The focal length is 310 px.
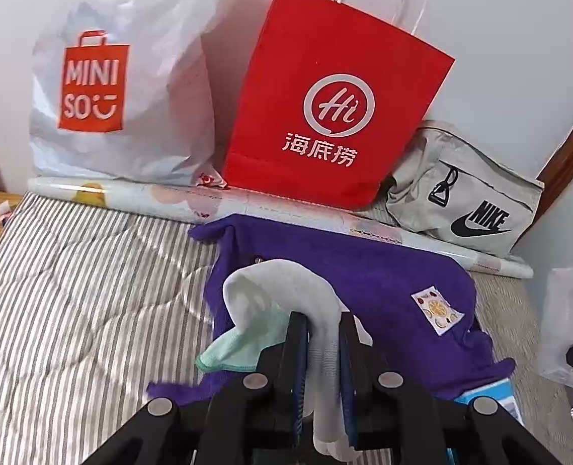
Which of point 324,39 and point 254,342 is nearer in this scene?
point 254,342

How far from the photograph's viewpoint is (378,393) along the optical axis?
0.07 metres

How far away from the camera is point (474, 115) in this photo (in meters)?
0.47

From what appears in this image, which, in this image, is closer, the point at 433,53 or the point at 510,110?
the point at 433,53

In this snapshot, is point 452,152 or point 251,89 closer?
point 251,89

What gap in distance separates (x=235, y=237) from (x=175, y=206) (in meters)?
0.08

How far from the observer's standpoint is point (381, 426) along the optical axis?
0.203ft

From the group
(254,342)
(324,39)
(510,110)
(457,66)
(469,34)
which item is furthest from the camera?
(510,110)

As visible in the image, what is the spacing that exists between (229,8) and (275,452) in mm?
391

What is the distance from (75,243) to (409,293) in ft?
1.37

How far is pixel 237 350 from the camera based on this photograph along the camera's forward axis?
0.430 ft

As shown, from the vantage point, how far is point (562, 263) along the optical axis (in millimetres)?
516

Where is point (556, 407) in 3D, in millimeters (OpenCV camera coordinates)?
(454, 303, 309)

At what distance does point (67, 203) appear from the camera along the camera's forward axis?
316 mm

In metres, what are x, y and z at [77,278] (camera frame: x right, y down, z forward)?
(-0.218, 0.045, 0.264)

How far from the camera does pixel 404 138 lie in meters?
0.38

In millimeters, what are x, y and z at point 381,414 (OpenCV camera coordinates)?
(23, 46, 66)

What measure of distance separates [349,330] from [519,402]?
1.414 ft

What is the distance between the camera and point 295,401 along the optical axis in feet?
0.23

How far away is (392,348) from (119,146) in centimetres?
37.2

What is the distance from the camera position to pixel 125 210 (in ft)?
1.09

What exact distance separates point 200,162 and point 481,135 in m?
0.52

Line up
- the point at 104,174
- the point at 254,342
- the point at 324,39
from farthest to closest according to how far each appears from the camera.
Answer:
the point at 104,174
the point at 324,39
the point at 254,342
